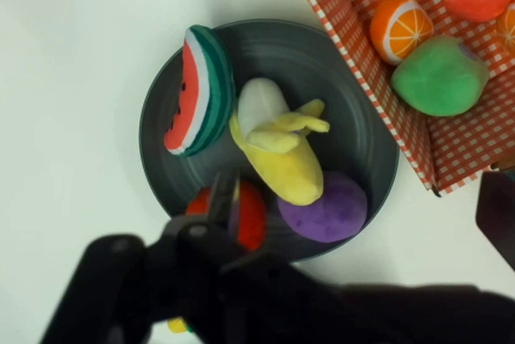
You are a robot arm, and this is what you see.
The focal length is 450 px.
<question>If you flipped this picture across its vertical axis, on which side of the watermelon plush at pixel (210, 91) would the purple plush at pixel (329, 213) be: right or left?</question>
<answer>Left.</answer>
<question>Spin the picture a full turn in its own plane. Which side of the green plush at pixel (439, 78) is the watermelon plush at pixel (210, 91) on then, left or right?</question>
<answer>Left.</answer>
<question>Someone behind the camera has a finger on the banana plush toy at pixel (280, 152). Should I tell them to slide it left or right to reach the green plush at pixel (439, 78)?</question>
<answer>Right.</answer>
